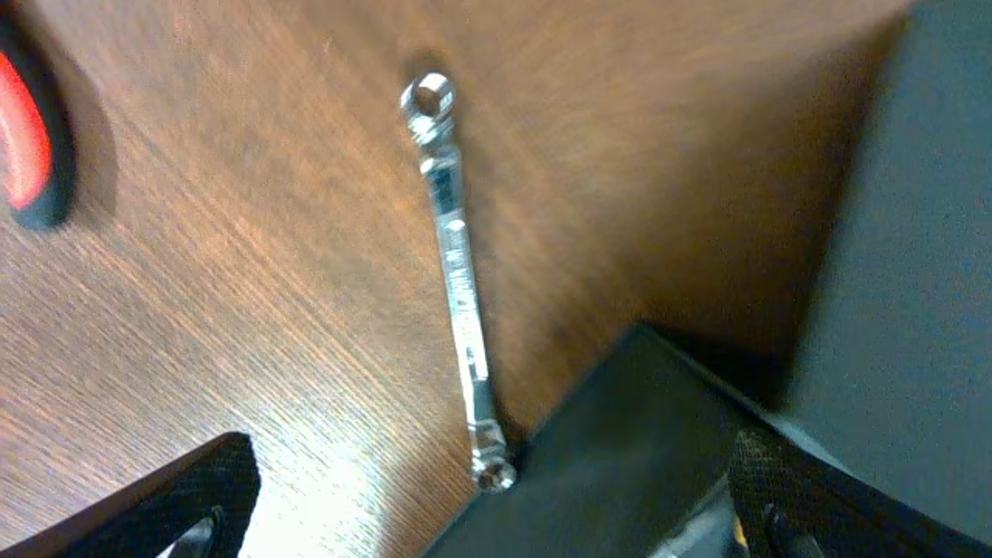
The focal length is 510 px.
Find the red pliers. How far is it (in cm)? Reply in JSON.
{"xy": [36, 132], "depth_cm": 13.9}
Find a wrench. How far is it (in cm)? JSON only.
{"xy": [428, 121], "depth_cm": 17.3}
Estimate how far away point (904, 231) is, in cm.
18.4
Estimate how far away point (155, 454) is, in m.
0.19
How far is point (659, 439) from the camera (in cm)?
17.3
